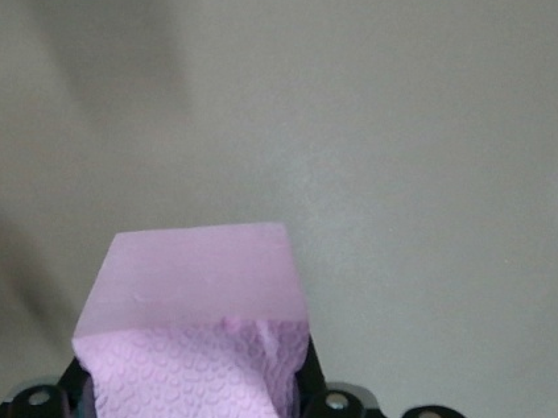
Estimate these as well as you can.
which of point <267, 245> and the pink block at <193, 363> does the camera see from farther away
point <267, 245>

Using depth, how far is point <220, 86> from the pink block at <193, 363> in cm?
22.9

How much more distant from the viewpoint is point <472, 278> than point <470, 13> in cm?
8.6

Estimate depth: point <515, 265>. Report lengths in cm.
41.5

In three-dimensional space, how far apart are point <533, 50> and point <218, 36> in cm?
20.8

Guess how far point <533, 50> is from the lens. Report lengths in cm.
34.6

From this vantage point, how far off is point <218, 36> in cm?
31.1

